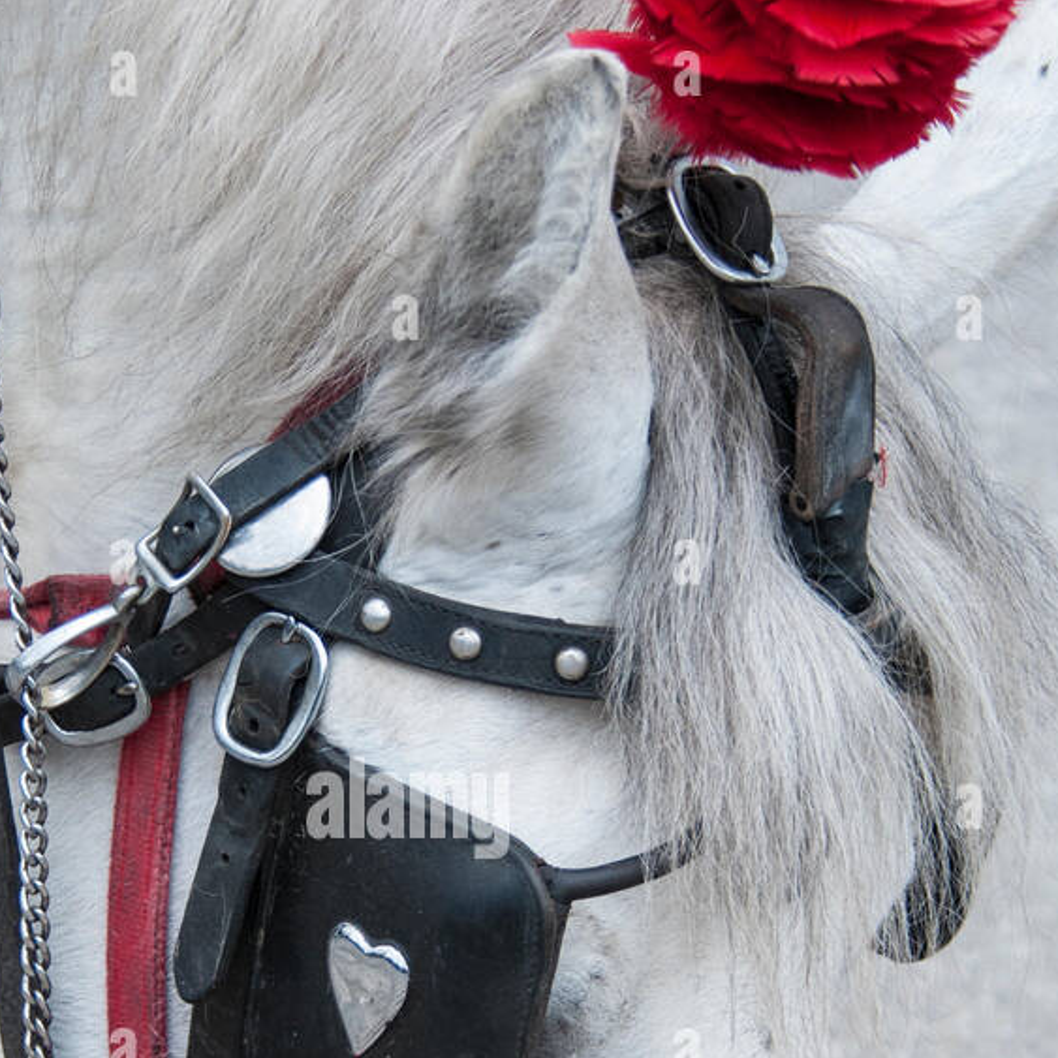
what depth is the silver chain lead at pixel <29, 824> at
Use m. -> About 1.32 metres.
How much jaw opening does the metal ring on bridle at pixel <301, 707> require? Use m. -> It's about 0.03 metres across.
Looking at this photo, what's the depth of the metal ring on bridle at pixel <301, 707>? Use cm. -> The camera is 126 centimetres from the metal ring on bridle at pixel <301, 707>.
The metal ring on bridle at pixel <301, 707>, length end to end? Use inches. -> Around 2 inches long.
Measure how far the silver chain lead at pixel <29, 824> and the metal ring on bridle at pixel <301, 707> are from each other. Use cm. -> Approximately 12 centimetres.
